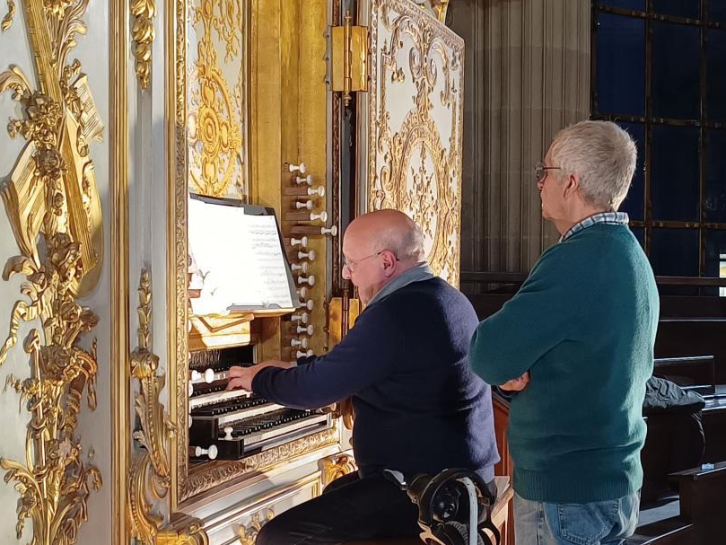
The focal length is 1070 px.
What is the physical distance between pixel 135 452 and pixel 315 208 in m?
1.26

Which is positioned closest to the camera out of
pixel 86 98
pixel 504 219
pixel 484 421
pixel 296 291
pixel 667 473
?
pixel 86 98

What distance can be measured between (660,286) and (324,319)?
471cm

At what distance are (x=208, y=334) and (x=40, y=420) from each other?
1.13 meters

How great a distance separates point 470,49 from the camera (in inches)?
280

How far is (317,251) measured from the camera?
3405 millimetres

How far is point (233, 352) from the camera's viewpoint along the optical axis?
3.36 m

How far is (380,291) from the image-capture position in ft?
8.33

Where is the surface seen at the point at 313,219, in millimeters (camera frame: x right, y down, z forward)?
(-150, -165, 3331)

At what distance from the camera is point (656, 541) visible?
4.34m

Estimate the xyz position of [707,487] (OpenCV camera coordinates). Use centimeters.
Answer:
(156, 98, 476)

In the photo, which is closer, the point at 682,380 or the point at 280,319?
the point at 280,319

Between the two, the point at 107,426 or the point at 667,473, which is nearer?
the point at 107,426

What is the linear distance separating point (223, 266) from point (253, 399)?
0.38m

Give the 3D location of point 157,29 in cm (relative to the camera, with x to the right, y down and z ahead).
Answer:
(-44, -52, 231)

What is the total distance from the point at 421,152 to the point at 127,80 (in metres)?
1.81

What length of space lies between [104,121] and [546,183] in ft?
2.92

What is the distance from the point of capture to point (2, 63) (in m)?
1.77

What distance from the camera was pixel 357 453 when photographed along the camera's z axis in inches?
99.8

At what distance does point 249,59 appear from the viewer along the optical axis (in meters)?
3.36

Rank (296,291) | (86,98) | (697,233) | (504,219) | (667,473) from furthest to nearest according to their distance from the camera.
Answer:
(697,233)
(504,219)
(667,473)
(296,291)
(86,98)

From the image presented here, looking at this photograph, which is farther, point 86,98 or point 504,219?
point 504,219

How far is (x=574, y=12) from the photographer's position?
719cm
